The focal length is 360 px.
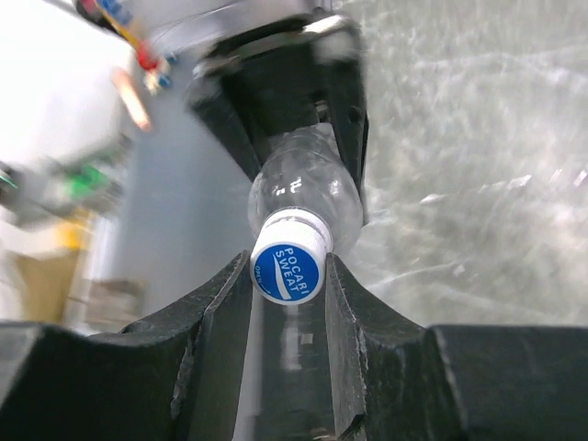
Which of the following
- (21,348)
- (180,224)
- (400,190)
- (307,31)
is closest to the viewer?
(21,348)

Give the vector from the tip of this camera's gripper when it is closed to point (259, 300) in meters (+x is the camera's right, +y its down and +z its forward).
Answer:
(-0.050, 0.092, 0.336)

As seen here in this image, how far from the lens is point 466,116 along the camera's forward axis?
1.382 feet

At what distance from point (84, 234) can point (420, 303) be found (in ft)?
3.010

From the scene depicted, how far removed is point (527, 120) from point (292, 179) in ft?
1.088

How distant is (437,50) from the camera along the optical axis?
18.55 inches

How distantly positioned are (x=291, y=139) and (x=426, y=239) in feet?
0.799

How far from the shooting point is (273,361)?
0.446 m

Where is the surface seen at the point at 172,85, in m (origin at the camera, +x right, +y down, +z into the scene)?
(-0.282, -0.292, 0.788)

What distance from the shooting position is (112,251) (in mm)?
711

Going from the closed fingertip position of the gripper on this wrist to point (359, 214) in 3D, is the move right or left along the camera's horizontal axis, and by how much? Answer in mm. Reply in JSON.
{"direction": "right", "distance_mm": 37}

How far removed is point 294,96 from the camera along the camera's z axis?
0.701 feet

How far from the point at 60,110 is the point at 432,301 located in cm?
130.4

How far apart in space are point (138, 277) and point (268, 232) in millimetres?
578

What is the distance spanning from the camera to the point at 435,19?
48.7 centimetres

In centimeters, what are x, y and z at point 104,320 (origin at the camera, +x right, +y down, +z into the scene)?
(-34.9, 18.0, 63.6)

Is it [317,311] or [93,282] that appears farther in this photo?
[93,282]

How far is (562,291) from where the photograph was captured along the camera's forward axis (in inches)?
12.67

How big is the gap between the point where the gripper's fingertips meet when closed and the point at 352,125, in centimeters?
9.7

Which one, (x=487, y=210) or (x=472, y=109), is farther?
(x=472, y=109)

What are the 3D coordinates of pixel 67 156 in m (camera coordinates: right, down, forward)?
(-0.656, -0.175, 1.005)

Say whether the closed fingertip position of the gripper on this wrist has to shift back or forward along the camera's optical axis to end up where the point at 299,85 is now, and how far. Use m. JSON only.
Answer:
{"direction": "forward", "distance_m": 0.054}

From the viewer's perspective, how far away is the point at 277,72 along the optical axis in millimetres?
189

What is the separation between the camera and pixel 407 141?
0.451 m

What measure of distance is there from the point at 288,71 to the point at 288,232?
96 mm

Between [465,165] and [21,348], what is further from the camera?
[465,165]

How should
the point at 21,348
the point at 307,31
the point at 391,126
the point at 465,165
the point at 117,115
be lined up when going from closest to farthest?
the point at 21,348 < the point at 307,31 < the point at 465,165 < the point at 391,126 < the point at 117,115
